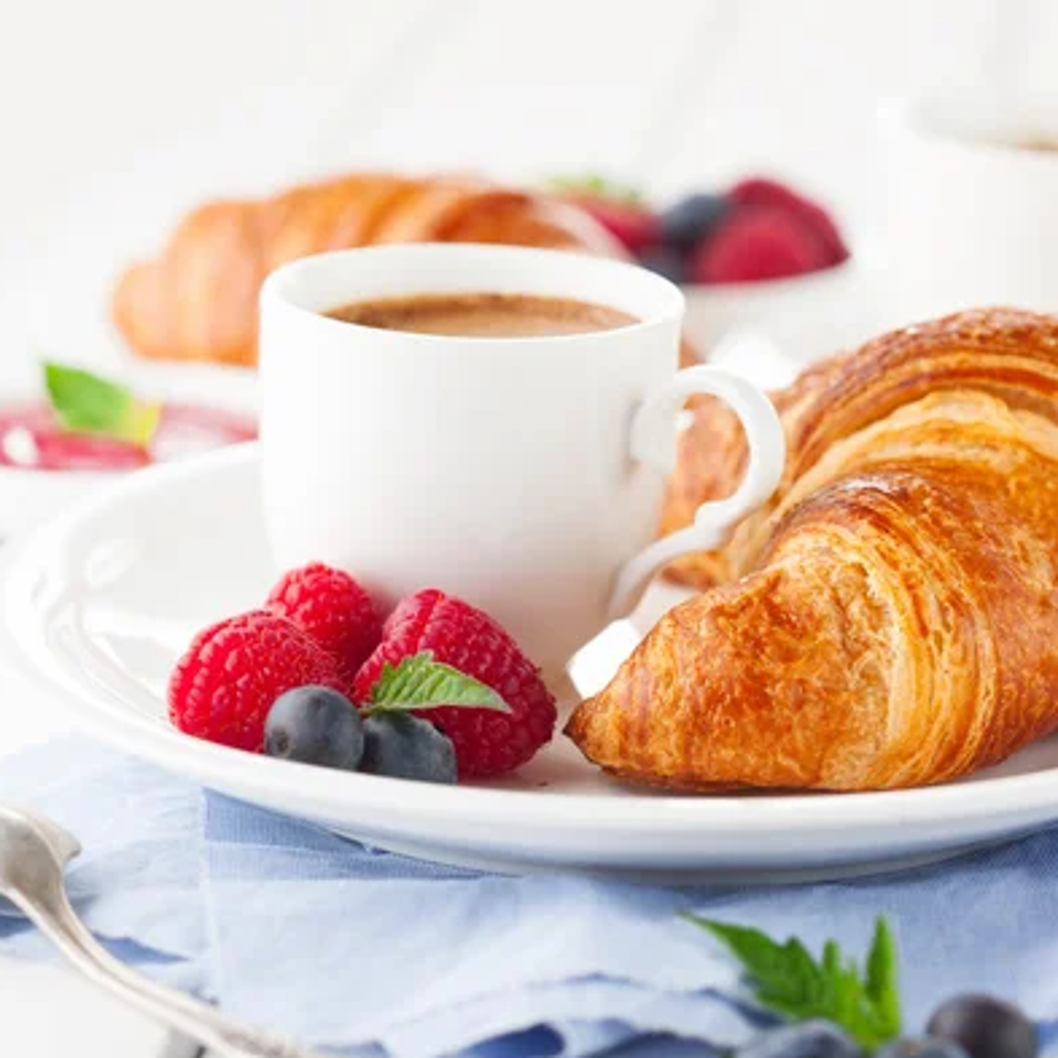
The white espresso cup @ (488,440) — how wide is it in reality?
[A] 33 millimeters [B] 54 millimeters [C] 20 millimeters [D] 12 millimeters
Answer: [B] 54 millimeters
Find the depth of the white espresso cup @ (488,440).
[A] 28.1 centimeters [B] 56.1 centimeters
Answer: [B] 56.1 centimeters
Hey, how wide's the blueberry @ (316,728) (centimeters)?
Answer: 1.4 centimeters
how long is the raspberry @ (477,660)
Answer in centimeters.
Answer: 2.9 centimeters
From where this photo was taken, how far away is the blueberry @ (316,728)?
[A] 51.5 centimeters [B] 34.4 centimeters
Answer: [A] 51.5 centimeters
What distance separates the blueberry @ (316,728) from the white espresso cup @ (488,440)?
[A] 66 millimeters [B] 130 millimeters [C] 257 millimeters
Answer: [A] 66 millimeters
